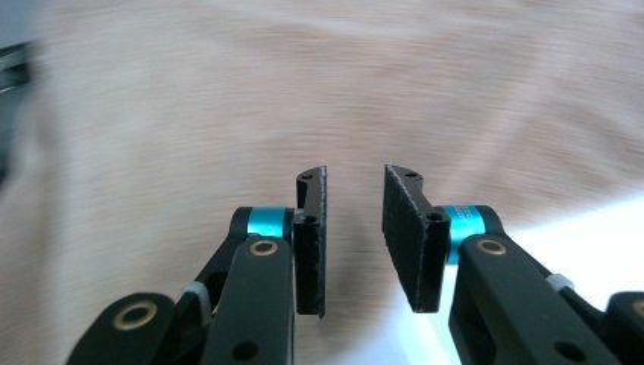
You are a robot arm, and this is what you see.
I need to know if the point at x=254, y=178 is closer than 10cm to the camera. nope
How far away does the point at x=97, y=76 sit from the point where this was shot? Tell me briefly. From where the picture was taken, the point at x=97, y=76 is about 21.8cm away.
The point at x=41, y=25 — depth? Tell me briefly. The point at x=41, y=25 appears at a camera distance of 24.9cm.
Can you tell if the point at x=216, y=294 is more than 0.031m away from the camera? yep
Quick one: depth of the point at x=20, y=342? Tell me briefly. From where the picture was taken, the point at x=20, y=342 is about 14.1cm away.
